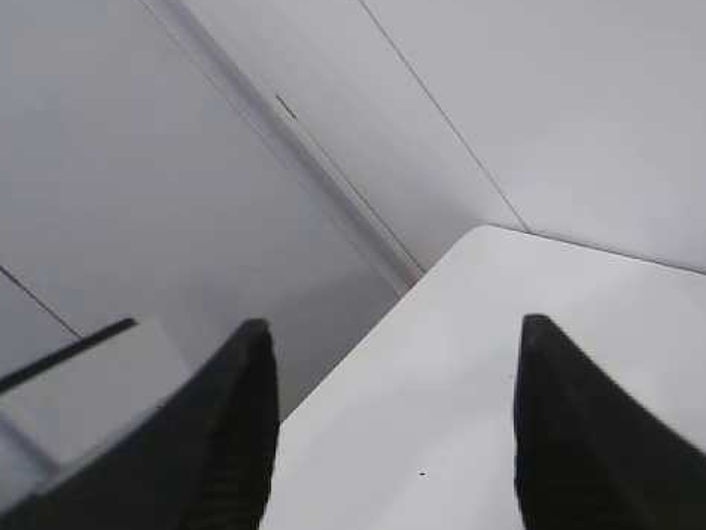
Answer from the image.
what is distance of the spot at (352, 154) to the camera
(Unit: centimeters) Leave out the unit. 104.1
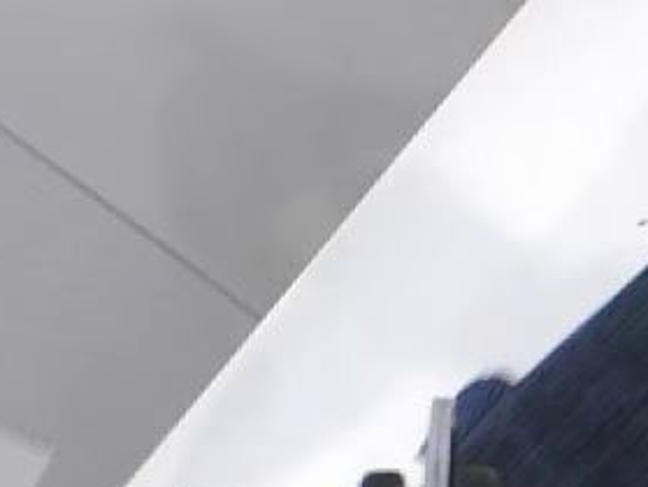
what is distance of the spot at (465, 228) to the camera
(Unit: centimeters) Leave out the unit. 61.6
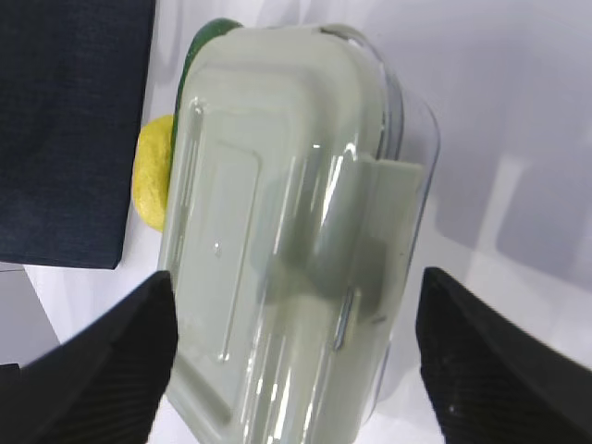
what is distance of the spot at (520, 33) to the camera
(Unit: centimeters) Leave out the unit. 13.3
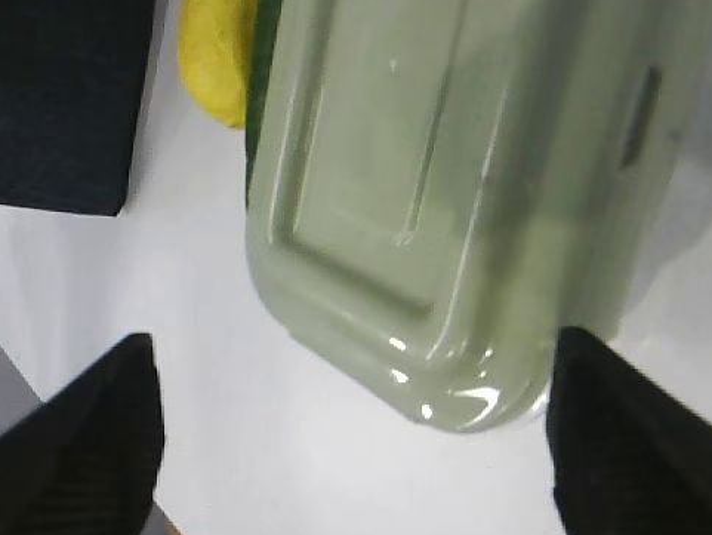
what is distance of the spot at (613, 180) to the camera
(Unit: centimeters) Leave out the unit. 13.1
